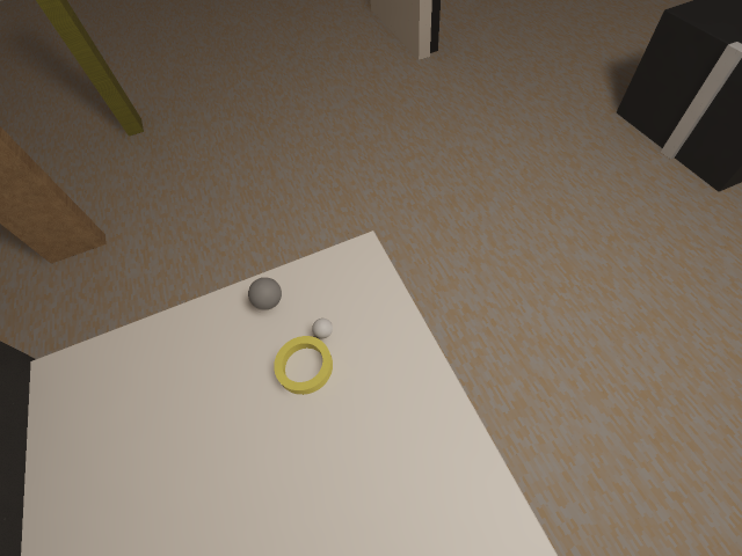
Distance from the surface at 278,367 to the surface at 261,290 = 16 centimeters
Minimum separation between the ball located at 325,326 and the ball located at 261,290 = 9 centimeters
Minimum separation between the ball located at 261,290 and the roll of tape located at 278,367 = 8 centimeters
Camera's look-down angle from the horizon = 57°
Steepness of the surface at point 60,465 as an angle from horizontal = 0°
